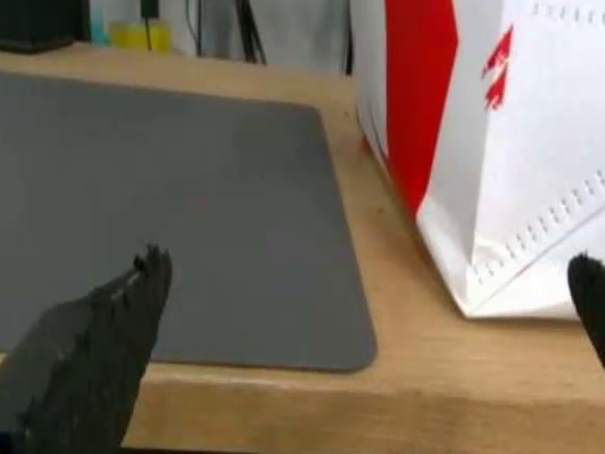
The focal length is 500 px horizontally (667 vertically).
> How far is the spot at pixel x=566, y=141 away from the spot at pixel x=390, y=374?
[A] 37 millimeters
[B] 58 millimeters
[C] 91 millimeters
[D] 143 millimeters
C
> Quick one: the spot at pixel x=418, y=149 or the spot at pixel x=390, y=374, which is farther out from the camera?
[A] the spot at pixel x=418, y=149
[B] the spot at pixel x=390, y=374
A
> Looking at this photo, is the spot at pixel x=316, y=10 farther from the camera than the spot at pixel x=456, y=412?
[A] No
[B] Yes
B
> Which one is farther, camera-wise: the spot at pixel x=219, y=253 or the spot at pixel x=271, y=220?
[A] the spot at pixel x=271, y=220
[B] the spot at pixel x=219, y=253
A
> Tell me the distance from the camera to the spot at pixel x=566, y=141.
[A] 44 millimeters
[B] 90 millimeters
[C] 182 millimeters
C
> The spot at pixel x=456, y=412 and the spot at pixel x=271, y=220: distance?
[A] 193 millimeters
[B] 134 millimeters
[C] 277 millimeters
B
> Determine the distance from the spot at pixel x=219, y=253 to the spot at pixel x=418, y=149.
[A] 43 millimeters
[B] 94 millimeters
B
